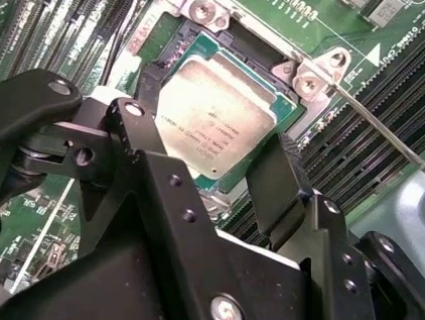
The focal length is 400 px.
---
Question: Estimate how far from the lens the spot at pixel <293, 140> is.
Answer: about 15.9 cm

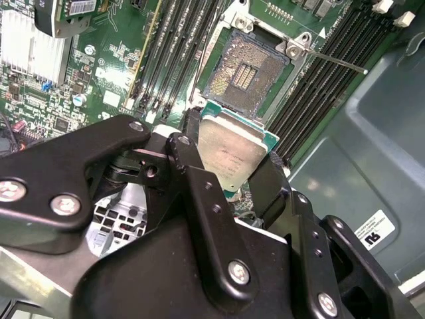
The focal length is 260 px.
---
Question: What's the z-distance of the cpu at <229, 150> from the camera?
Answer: about 14.9 cm

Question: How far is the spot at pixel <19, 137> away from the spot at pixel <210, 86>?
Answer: about 18.8 cm

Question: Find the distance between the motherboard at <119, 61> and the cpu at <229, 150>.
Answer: about 13.0 cm

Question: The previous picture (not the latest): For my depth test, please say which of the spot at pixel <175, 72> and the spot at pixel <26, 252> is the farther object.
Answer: the spot at pixel <26, 252>

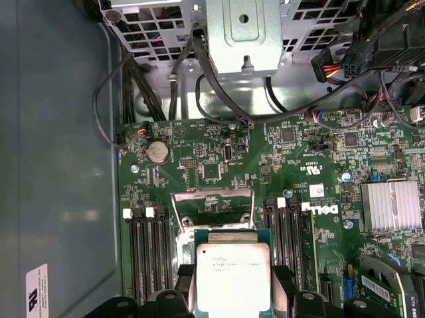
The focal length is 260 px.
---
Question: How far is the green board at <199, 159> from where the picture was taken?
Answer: about 24.8 cm

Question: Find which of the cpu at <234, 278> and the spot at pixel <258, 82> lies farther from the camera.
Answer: the spot at pixel <258, 82>

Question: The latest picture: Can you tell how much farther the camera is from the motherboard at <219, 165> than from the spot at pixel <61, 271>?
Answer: about 8.9 cm

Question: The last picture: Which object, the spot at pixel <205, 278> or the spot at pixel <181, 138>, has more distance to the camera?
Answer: the spot at pixel <181, 138>

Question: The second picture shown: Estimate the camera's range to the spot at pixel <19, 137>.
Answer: about 24.6 cm

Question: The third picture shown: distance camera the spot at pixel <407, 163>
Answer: about 24.1 cm

